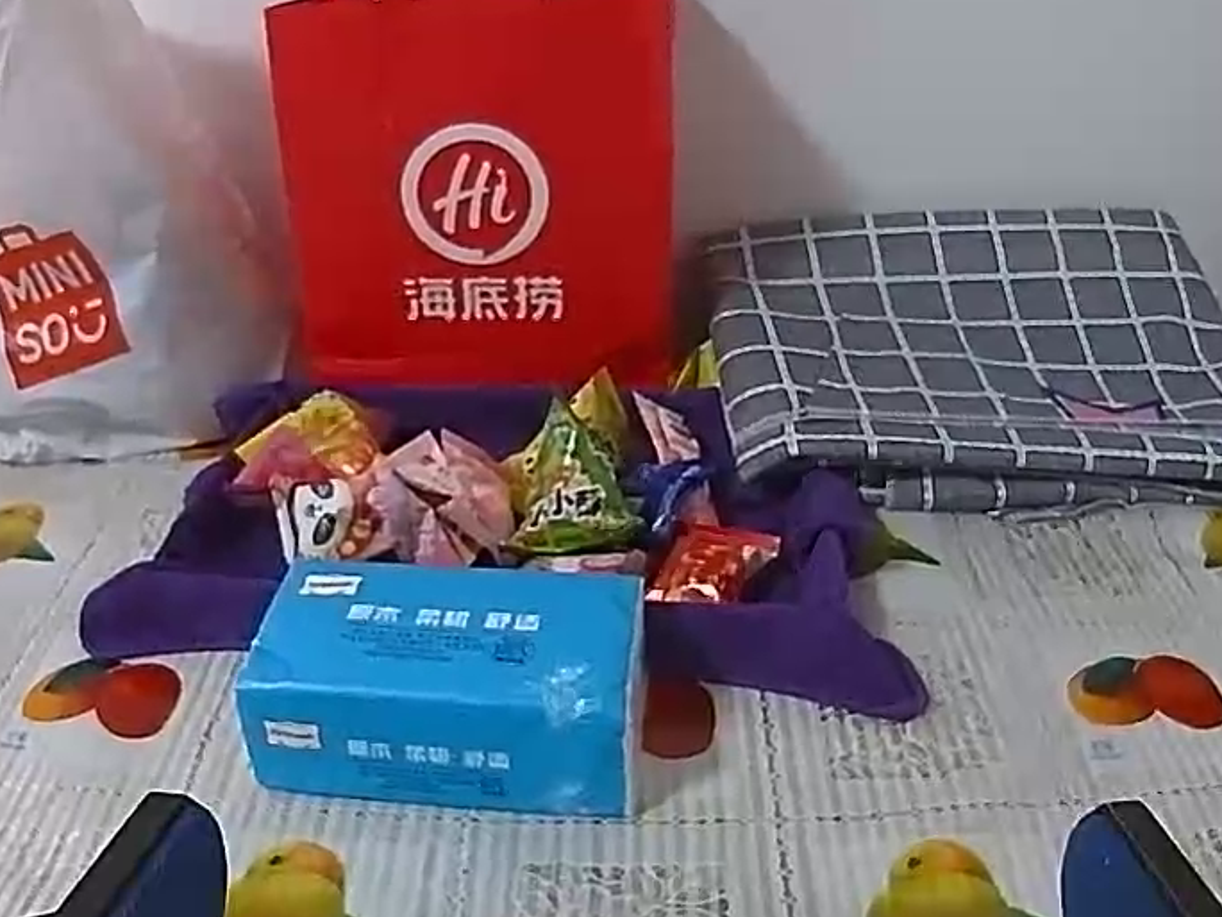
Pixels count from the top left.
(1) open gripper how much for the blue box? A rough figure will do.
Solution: 4 inches.
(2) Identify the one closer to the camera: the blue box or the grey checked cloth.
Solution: The blue box.
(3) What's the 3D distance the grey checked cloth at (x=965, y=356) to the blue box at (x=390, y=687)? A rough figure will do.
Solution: 16 inches.
